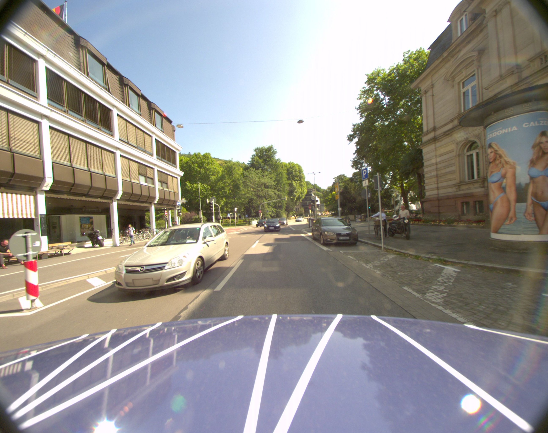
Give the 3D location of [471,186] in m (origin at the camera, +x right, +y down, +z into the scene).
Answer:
(12.78, -2.06, 12.49)

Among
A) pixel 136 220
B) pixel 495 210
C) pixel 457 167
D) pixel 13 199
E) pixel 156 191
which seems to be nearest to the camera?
pixel 495 210

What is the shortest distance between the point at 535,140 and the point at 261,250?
9.75 metres

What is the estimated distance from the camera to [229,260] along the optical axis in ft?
25.6

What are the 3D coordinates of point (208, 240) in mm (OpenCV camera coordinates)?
(-2350, 754, 6803)

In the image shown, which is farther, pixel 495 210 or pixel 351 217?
pixel 351 217

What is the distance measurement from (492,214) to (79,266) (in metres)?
15.7

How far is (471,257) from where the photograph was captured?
19.6ft

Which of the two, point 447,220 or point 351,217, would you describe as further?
point 351,217

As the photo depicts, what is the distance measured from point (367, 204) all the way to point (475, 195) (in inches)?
1332

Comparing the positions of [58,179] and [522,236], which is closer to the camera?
[522,236]

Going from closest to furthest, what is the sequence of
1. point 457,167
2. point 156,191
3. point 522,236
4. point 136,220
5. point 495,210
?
point 522,236 < point 495,210 < point 457,167 < point 156,191 < point 136,220

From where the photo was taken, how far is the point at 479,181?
11749mm

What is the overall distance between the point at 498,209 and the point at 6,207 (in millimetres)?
19644

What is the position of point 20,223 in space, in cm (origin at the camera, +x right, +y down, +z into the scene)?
(-1541, 31, 1164)

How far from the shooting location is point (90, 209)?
623 inches

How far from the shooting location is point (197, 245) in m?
5.16

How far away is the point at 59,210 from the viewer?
44.8 ft

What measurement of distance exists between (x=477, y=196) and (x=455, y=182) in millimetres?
1987

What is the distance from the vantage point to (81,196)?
1254 cm

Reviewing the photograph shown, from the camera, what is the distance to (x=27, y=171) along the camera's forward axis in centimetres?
948

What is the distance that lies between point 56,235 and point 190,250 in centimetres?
1812

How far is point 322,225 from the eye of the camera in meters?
11.6
